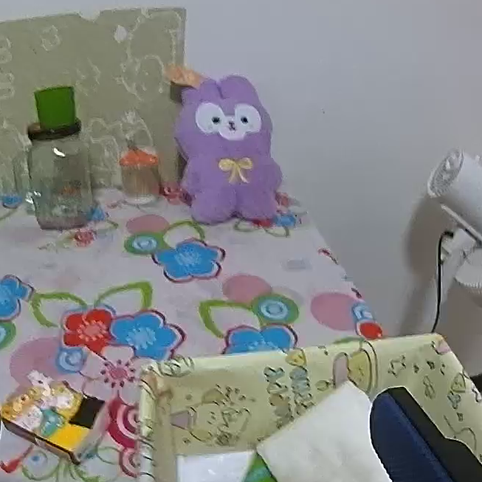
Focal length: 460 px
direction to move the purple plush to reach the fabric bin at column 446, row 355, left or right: right
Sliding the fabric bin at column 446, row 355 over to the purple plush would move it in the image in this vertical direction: up.
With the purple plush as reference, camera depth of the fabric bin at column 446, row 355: closer.
